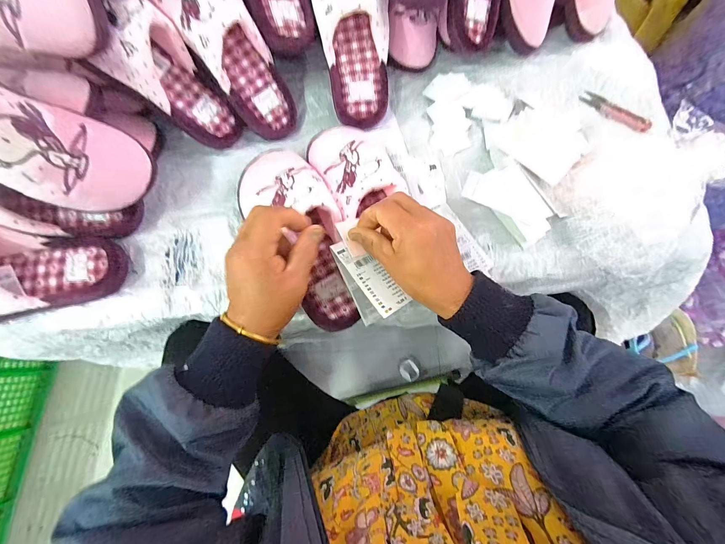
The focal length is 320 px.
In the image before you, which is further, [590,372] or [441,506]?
[590,372]

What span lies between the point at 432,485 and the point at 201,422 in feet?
0.620

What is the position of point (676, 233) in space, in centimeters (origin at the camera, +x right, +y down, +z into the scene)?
(39.1, -4.8, 39.5)

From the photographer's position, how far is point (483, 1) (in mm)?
423

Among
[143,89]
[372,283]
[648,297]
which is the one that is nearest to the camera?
[372,283]

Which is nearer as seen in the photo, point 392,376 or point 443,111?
point 443,111

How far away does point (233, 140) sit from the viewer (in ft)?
1.448

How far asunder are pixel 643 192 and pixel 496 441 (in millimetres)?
367

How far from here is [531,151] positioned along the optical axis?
43.8cm

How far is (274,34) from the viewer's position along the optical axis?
0.398 m

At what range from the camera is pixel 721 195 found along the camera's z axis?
2.579ft

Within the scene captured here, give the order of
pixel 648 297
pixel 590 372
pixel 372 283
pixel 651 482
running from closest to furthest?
pixel 651 482 < pixel 590 372 < pixel 372 283 < pixel 648 297

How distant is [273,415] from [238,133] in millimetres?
387

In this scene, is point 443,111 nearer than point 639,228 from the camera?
No

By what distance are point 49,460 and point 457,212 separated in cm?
115.1

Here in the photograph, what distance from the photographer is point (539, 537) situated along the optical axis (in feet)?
0.600

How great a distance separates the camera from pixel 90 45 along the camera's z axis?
32.1cm

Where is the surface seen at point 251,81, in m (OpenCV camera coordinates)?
(-0.147, -0.254, 0.423)

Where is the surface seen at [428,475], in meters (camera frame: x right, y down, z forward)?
(0.052, 0.161, 0.251)

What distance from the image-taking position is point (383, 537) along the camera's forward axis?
0.629 ft

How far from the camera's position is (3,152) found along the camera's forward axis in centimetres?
28.0

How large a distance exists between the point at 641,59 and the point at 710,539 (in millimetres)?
637

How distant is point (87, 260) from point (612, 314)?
0.786 metres
